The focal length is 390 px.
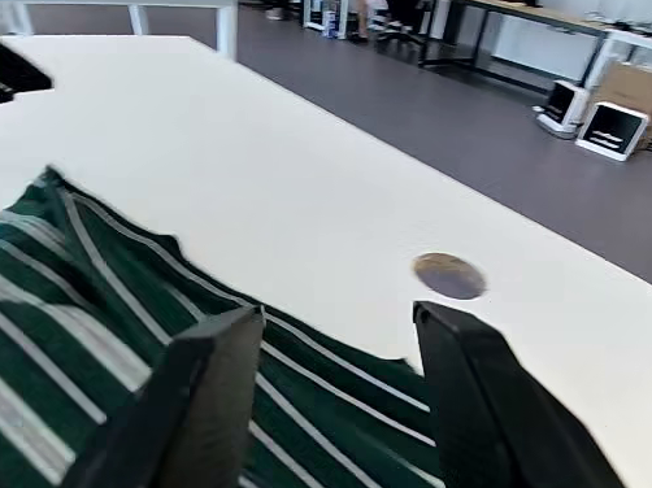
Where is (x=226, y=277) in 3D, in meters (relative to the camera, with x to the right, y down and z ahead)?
(-0.065, 0.022, 0.263)

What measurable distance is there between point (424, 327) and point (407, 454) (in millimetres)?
114

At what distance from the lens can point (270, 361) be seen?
8.19 inches

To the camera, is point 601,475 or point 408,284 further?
point 408,284

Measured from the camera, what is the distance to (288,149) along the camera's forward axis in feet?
1.439

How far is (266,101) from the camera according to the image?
0.549 metres

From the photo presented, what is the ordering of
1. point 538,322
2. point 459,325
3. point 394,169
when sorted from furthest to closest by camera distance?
point 394,169 > point 538,322 > point 459,325

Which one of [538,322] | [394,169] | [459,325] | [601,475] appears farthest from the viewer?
[394,169]

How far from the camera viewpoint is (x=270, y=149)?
434 mm

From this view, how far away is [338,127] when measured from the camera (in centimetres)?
50.6

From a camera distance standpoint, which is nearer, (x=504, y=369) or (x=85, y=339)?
(x=504, y=369)

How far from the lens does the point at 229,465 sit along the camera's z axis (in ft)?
0.245

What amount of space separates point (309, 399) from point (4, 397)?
0.128 meters

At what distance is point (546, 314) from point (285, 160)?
283 millimetres

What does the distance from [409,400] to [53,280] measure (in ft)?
0.644

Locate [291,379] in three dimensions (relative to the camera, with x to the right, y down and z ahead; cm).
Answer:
(-1.8, 7.0, 20.1)

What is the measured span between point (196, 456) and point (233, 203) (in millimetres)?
296

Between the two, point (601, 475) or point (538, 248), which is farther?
point (538, 248)

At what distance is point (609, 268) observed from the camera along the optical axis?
314mm

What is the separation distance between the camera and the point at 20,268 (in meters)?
0.219

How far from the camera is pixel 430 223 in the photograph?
34.8 cm

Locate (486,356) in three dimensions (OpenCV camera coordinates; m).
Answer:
(0.028, 0.020, 0.066)

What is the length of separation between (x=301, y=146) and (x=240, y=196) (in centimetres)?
12.9
